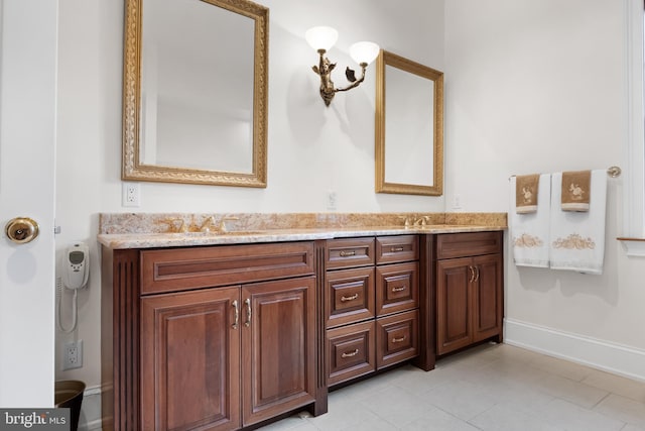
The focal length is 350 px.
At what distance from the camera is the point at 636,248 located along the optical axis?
2162mm

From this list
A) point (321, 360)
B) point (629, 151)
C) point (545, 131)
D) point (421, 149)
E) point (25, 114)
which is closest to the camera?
point (25, 114)

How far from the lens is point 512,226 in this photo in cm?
271

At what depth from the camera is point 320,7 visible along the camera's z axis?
2473 millimetres

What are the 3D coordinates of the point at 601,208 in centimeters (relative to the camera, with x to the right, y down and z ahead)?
(177, -4, 223)

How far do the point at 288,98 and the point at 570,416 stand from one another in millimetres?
2364

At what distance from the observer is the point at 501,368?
232 cm

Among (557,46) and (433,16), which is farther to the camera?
(433,16)

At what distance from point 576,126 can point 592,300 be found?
119 centimetres

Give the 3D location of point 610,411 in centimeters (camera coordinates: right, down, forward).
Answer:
(148, 101, 181)

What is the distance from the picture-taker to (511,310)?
2.81 meters

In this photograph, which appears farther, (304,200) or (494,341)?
(494,341)

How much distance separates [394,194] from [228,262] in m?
1.76

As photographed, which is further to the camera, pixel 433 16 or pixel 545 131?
pixel 433 16

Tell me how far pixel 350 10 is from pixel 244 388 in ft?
8.54

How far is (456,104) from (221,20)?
2144 millimetres

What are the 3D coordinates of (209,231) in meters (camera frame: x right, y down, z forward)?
(-0.62, 0.09, 1.92)

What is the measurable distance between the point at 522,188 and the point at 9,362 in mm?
2912

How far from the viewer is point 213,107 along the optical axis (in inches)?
78.9

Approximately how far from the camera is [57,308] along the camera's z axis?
1598mm

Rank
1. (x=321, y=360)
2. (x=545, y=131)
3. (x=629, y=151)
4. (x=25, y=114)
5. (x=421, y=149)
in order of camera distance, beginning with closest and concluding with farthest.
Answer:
(x=25, y=114) → (x=321, y=360) → (x=629, y=151) → (x=545, y=131) → (x=421, y=149)

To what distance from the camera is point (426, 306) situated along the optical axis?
2.28 metres

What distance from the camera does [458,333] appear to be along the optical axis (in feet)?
8.01
